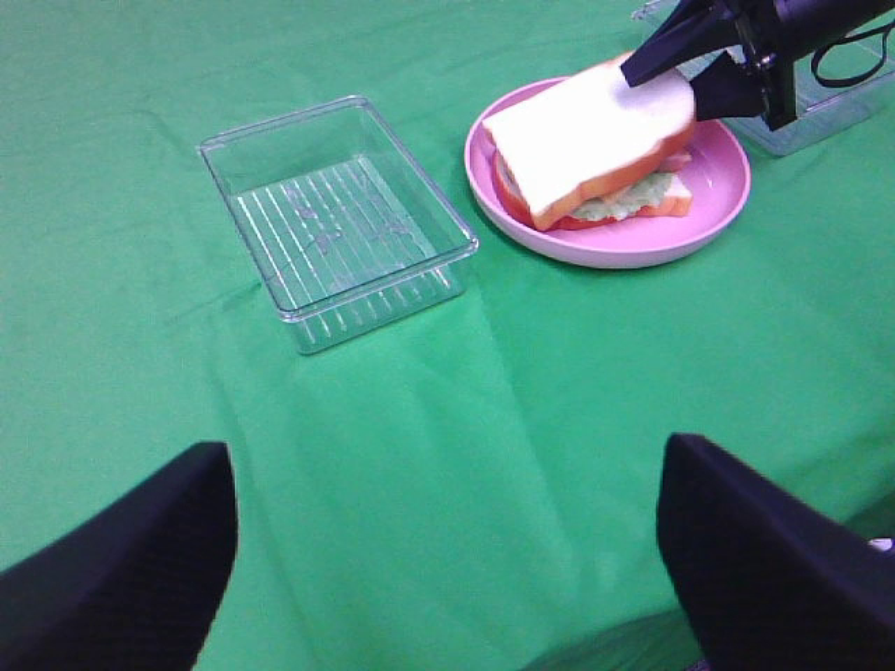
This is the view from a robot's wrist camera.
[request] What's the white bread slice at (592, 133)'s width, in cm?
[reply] 9.0 centimeters.
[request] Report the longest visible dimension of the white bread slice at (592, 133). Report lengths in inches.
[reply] 5.2 inches.
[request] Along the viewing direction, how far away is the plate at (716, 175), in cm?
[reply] 53.3 centimeters.
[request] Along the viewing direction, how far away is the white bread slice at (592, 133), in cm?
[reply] 48.2 centimeters.
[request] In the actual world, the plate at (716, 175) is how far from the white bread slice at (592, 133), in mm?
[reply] 119 millimeters.
